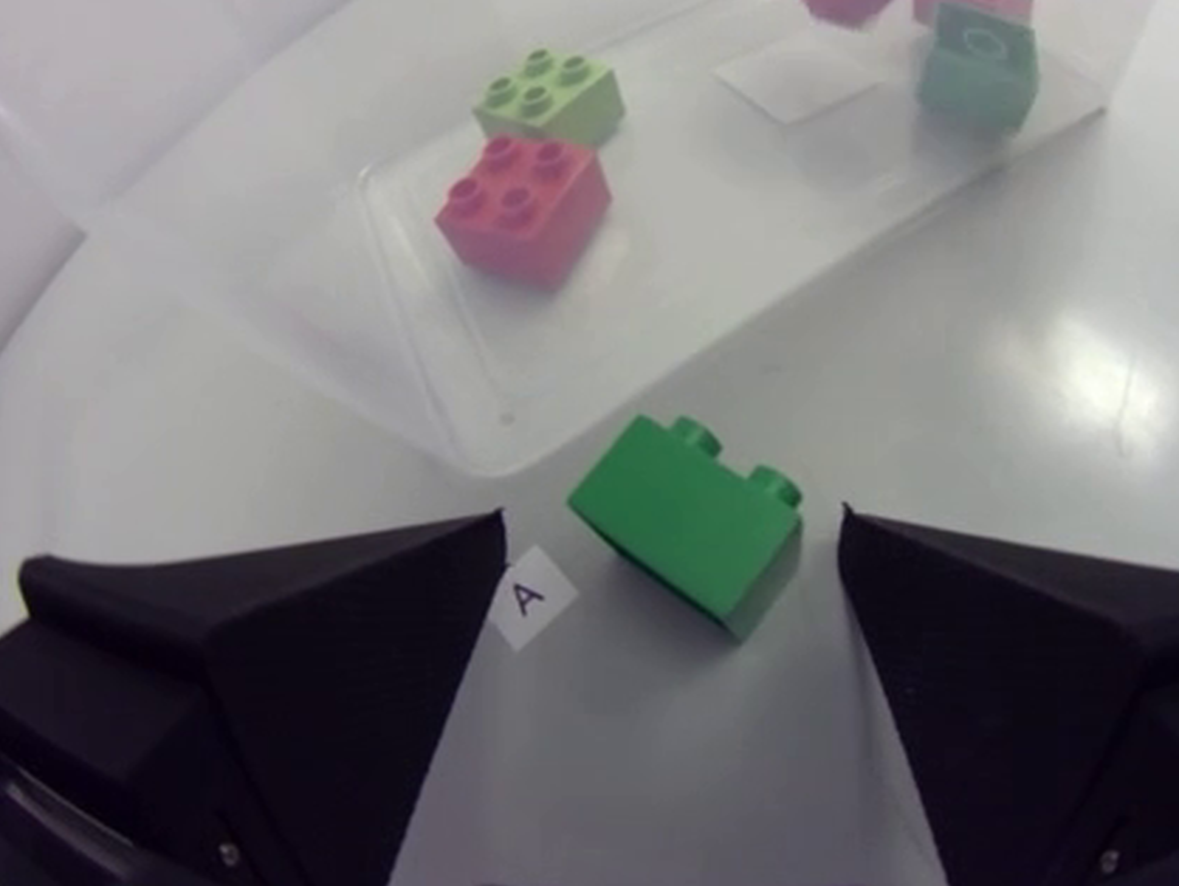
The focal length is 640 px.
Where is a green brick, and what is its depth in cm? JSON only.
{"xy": [695, 514], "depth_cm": 8.8}
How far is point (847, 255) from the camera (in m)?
0.147
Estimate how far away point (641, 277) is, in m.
0.155
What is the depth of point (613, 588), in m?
0.118
